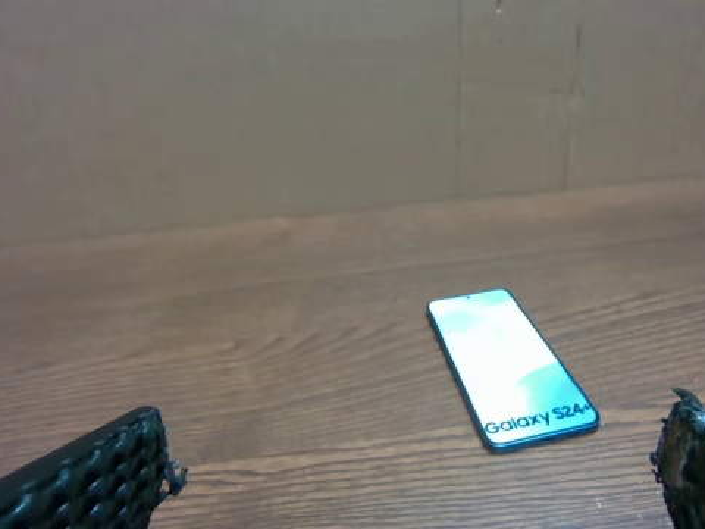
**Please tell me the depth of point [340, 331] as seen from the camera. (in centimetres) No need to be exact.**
40cm.

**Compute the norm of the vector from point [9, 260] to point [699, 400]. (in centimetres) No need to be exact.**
70cm.

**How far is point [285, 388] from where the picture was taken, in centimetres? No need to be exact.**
35cm.

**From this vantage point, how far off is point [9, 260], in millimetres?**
589mm.

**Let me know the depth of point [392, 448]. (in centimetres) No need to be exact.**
29cm.

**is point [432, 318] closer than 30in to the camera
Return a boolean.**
True

